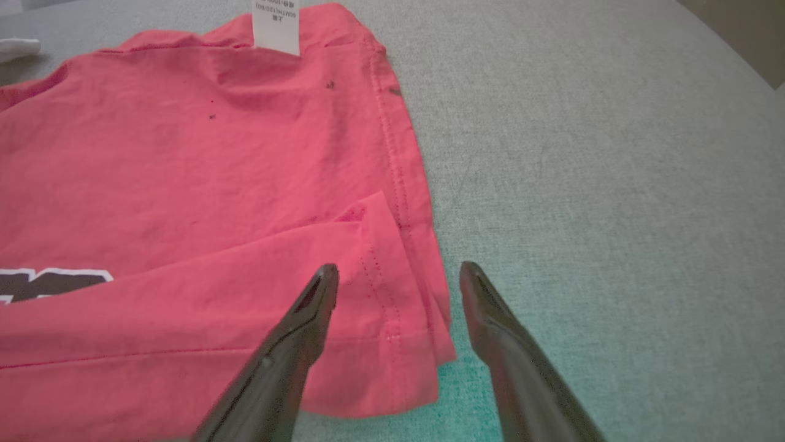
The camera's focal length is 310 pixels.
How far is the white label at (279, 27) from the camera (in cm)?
16.8
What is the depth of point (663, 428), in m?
0.12
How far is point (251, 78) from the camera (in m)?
0.17
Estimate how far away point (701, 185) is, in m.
0.17
